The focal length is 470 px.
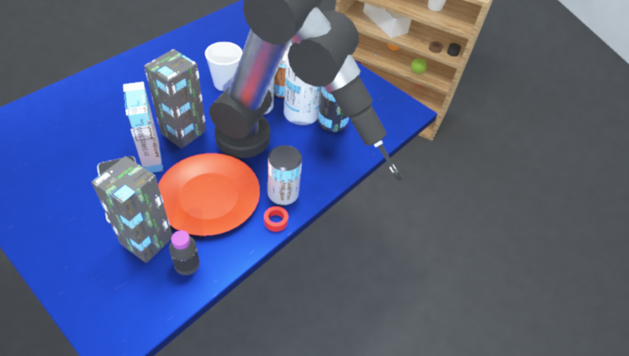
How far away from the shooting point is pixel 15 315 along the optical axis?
1.665 metres

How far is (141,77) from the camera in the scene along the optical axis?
120.2cm

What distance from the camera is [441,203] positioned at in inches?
84.02

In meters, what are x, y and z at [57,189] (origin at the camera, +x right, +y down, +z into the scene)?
(-0.531, 0.023, 0.969)

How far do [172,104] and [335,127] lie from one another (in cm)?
37.7

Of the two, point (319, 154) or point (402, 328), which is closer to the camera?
point (319, 154)

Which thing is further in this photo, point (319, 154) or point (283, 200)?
point (319, 154)

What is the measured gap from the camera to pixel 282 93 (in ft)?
3.870

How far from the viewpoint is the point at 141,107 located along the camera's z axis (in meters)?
0.891

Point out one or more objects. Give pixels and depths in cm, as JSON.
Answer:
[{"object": "can", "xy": [284, 174], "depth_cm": 90.8}, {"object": "box", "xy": [134, 207], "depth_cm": 76.5}]

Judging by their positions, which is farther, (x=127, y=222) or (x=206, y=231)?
(x=206, y=231)

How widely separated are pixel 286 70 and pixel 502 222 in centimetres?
145.0

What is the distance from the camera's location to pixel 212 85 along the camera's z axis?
120.6cm

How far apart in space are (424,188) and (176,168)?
4.686 ft

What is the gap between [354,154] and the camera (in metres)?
1.098

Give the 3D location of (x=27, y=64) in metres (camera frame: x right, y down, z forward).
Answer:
(-1.519, -0.603, 2.483)

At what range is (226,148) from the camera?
104.4cm

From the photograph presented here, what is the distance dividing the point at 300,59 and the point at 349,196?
1331 millimetres
